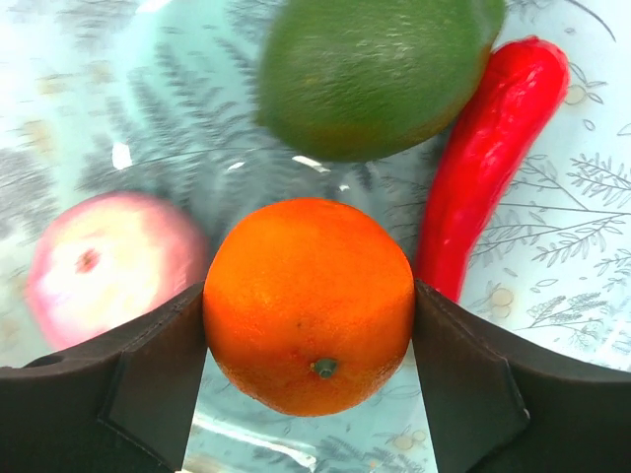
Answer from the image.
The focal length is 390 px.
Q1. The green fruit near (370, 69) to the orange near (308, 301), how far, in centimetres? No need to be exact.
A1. 7 centimetres

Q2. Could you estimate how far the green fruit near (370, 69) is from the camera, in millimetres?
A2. 114 millimetres

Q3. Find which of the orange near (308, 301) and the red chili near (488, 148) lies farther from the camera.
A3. the red chili

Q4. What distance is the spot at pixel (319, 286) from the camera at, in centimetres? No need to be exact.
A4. 11 centimetres

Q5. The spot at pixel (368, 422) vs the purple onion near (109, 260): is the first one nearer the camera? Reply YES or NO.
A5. NO

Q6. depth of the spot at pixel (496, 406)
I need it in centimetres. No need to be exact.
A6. 8 centimetres

